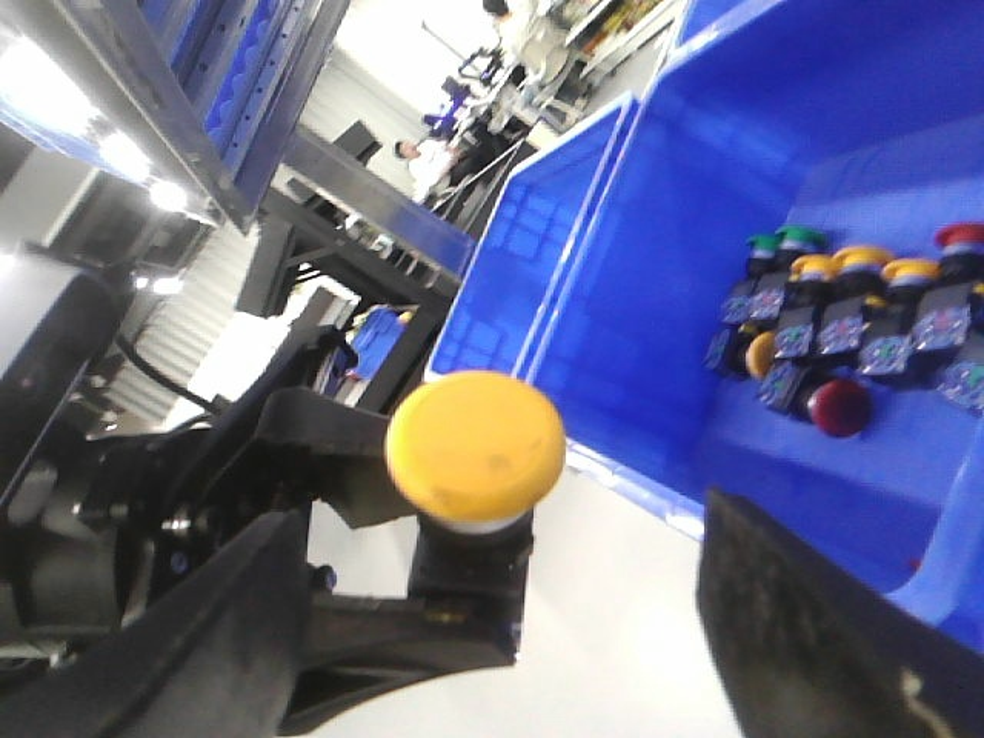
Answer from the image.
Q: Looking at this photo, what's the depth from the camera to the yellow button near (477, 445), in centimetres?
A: 15.6 centimetres.
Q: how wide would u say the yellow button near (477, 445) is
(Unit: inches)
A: 1.5 inches
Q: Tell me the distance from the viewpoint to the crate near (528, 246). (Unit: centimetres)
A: It's roughly 113.2 centimetres from the lens.
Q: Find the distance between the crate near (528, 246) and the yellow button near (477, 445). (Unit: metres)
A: About 0.994 metres apart.
